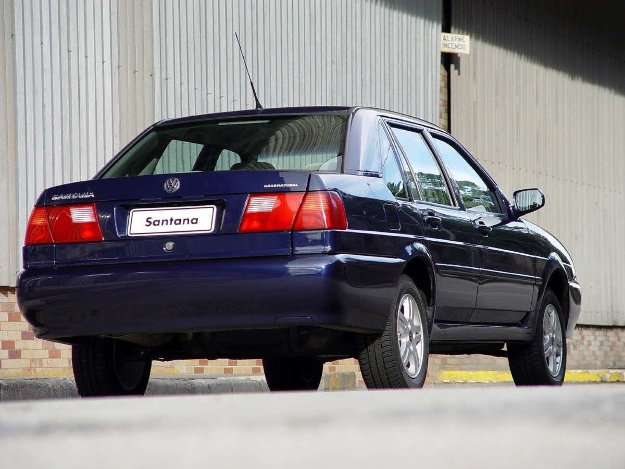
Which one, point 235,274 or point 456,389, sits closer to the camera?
point 456,389

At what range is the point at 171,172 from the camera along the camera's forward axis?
12.4m

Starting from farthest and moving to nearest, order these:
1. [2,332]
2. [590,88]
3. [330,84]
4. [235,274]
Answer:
1. [590,88]
2. [330,84]
3. [2,332]
4. [235,274]

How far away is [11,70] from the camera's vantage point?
19.5 meters

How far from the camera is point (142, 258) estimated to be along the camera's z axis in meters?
10.6

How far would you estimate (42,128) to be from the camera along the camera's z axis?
66.1ft

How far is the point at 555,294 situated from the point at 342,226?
5948mm

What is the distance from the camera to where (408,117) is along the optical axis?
13352mm

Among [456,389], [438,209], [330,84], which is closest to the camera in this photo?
[456,389]

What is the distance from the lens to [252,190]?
1051 cm

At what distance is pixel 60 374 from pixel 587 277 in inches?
664

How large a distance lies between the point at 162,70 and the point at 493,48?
35.5ft

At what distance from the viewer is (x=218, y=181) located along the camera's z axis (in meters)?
10.6

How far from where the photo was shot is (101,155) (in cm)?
2141

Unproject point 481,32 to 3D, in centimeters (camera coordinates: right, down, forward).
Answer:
(229, -274, 3222)

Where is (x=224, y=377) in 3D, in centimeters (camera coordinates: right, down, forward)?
(-70, 113, 1884)

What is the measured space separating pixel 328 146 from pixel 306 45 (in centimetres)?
1470

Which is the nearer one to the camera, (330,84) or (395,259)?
(395,259)

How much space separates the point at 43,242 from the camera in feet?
36.7

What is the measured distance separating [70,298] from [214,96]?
13006 millimetres

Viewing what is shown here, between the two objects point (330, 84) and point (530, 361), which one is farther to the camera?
point (330, 84)

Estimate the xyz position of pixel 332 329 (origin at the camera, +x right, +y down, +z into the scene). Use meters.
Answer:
(0.09, 0.43, 10.92)

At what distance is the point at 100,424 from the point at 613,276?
31.7 m
